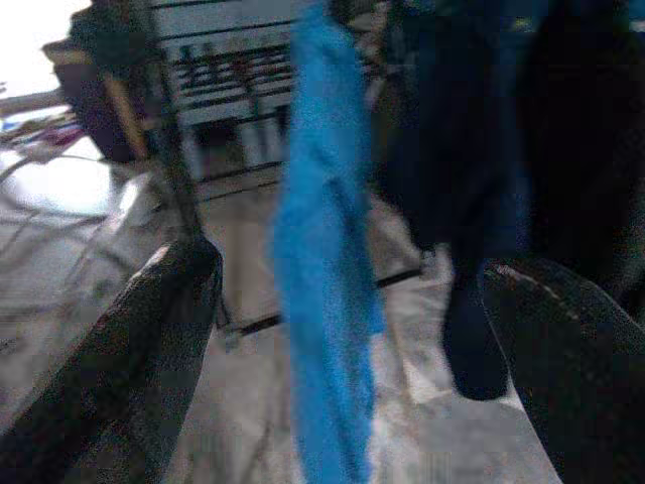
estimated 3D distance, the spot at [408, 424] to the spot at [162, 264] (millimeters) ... 838
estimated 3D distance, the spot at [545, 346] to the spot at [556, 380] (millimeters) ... 6
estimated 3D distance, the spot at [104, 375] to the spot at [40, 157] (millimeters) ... 1367
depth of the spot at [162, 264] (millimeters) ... 82
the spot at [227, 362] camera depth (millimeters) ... 915
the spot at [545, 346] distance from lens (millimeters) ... 75
